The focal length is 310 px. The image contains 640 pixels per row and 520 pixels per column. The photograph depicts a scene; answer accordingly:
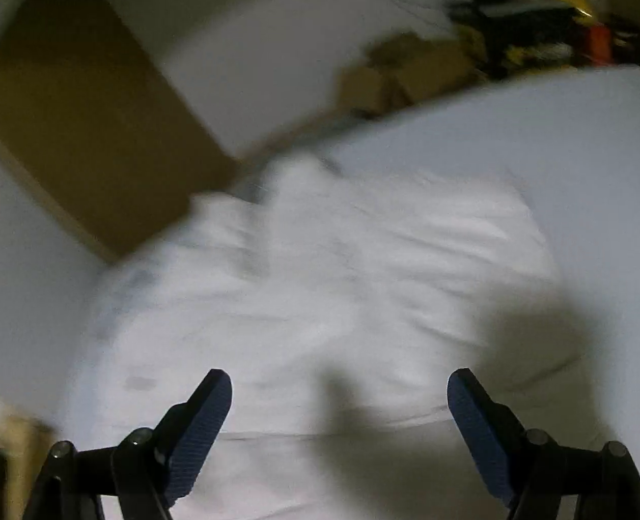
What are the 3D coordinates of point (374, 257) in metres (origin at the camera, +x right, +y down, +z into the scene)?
(0.047, -0.002, 0.263)

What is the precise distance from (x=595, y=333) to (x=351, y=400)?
156 mm

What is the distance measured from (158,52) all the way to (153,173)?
2.837ft

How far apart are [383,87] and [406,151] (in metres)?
0.875

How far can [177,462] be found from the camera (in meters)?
0.066

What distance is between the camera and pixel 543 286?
160mm

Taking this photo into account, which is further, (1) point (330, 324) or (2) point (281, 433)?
(1) point (330, 324)

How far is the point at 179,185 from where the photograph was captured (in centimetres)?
121.6

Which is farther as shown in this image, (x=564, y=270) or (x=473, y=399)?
(x=564, y=270)

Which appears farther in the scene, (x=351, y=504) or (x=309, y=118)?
(x=309, y=118)

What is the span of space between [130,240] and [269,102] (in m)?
1.108

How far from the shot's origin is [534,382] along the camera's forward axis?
126 mm

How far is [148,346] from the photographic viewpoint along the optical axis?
1.160 ft

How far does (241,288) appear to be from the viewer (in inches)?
12.82

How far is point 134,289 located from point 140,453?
0.588 metres

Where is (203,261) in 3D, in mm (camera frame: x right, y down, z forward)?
(-150, 0, 383)

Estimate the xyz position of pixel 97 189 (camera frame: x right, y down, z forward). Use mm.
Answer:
(-715, -244, 801)

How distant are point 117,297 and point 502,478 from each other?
2.393ft

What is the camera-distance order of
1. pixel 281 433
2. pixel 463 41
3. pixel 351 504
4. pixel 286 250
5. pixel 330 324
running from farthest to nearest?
pixel 463 41 → pixel 286 250 → pixel 330 324 → pixel 281 433 → pixel 351 504

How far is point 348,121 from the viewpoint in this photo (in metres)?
1.380

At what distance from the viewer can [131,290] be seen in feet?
1.825

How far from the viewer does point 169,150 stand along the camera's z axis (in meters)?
1.222

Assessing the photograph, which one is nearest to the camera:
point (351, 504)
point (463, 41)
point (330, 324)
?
point (351, 504)
